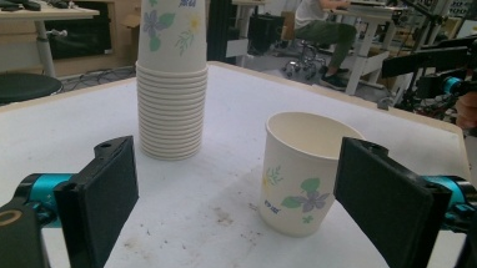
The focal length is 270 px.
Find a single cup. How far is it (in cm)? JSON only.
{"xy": [304, 173], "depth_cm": 17.9}
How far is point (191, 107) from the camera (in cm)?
27.2
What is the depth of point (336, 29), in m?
2.698
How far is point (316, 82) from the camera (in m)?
2.879
